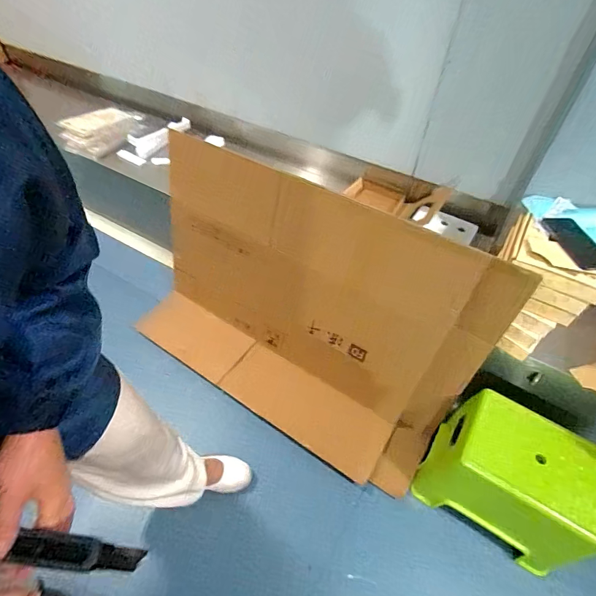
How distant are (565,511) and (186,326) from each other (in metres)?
1.203

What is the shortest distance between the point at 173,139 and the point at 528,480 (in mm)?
1271

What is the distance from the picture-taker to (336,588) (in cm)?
92.1

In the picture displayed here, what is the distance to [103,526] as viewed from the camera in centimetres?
94.5

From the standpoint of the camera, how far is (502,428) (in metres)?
0.884

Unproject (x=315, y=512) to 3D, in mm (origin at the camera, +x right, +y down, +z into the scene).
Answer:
(49, 603, 1022)

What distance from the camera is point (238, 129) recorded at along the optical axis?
57.25 inches

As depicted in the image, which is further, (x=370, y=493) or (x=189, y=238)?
(x=189, y=238)

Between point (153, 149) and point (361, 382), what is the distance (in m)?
1.145

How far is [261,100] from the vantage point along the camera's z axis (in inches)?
51.58

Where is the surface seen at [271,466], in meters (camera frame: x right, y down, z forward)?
(-0.079, 0.512, 1.103)

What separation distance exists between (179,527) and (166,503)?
9.6cm

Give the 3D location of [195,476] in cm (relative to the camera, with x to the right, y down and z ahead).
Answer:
(-27.4, 47.8, 97.5)

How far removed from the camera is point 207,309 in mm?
1387

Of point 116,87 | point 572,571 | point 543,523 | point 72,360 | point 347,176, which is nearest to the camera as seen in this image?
point 72,360

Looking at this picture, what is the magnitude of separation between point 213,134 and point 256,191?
2.094ft

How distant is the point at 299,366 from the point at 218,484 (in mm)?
441

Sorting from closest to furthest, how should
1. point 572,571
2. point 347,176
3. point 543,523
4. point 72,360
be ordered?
point 72,360 → point 543,523 → point 572,571 → point 347,176

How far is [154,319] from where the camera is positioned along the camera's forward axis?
1.382 metres

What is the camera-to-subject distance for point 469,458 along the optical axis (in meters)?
0.841

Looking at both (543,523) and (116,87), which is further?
(116,87)

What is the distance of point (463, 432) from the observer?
0.915 m
